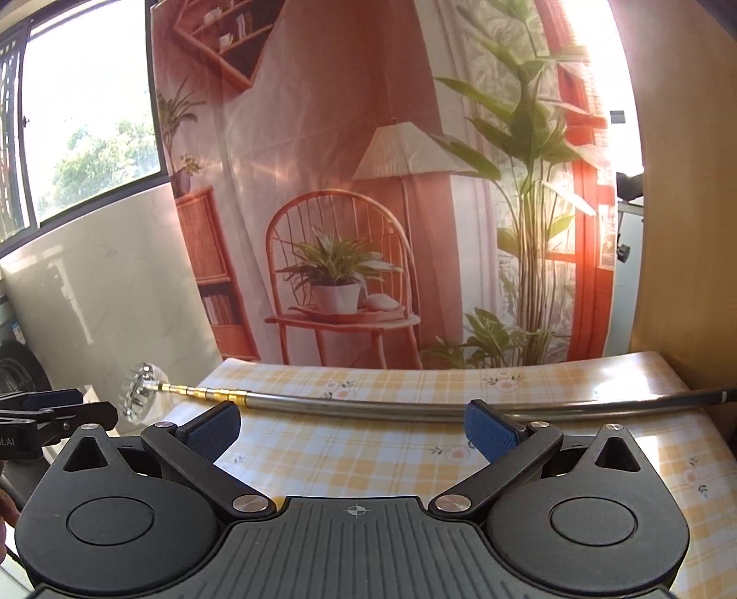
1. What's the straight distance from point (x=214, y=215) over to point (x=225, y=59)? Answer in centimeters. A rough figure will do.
48
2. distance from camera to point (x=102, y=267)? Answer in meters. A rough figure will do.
1.12
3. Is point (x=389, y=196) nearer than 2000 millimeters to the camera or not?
yes
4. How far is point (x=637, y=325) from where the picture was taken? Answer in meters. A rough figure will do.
0.52
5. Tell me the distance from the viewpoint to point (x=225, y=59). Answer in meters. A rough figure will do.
0.71
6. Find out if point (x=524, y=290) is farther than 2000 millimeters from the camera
no
